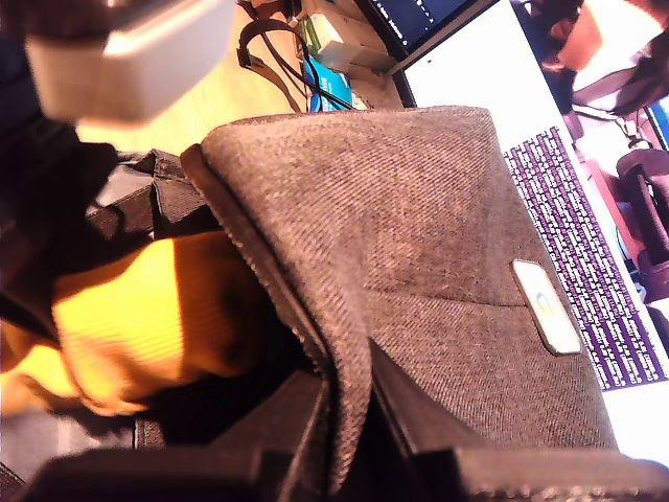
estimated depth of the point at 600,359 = 48.2 cm
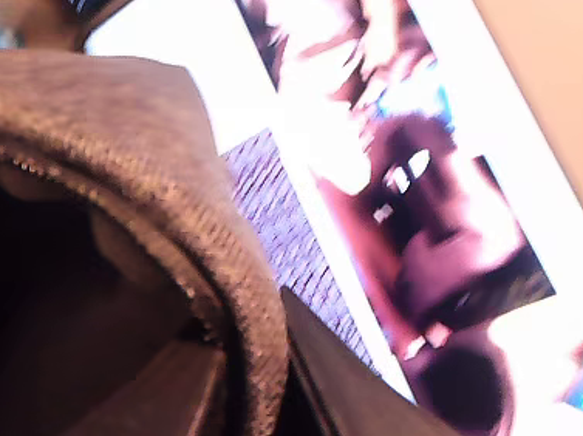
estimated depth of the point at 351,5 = 51.1 cm
